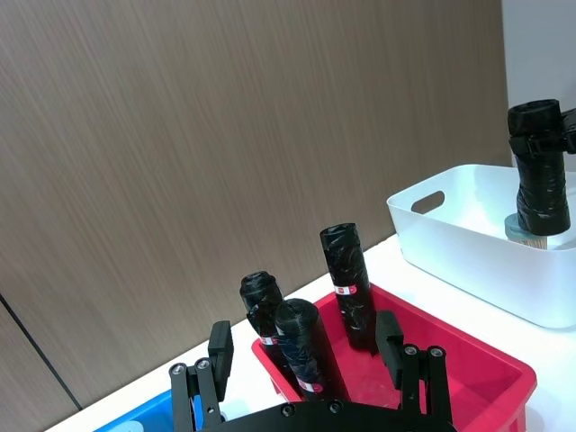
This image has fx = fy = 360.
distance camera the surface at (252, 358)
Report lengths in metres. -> 0.521 m
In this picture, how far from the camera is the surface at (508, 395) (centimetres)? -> 27.9 cm
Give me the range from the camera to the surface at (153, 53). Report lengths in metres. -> 0.478 m
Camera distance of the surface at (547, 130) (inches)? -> 14.8 in
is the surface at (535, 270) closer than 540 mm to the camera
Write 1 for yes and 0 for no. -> 1
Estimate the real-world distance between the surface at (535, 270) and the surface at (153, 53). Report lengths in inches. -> 21.1 in
